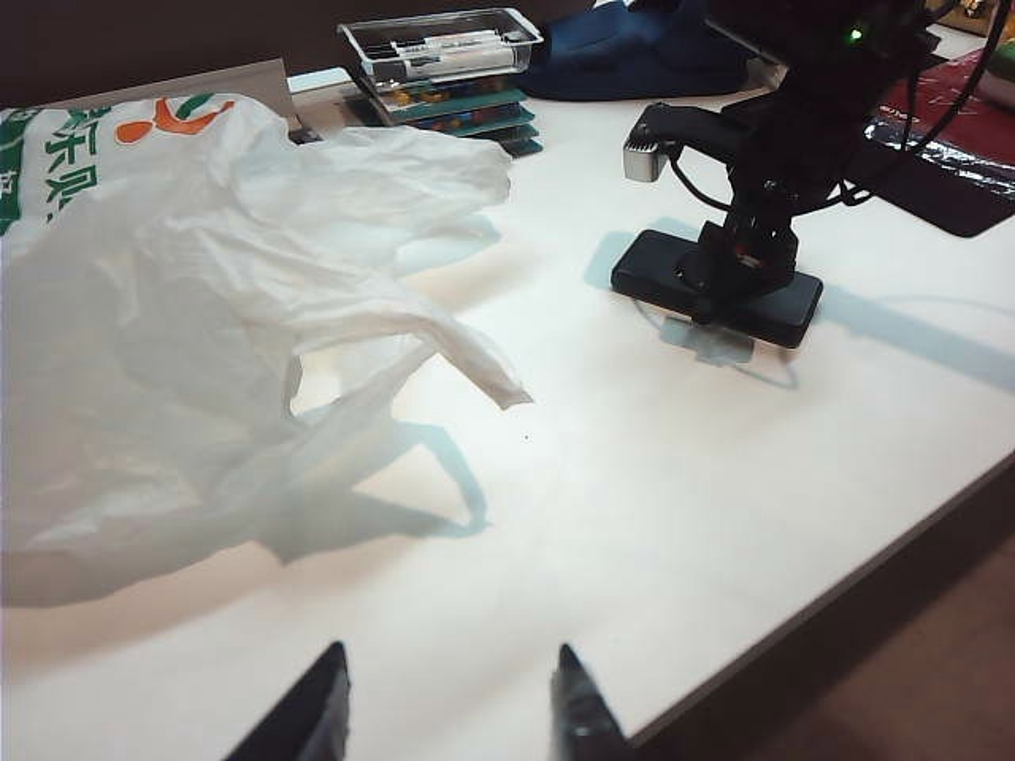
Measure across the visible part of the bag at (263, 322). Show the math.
Actual size ≈ 17.5 cm
Edges: (262, 106), (265, 491)
Size in the image = √((265 − 262)² + (491 − 106)²) = 385 px
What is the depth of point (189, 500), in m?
0.328
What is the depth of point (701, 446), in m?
0.427
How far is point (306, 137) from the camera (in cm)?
70.4
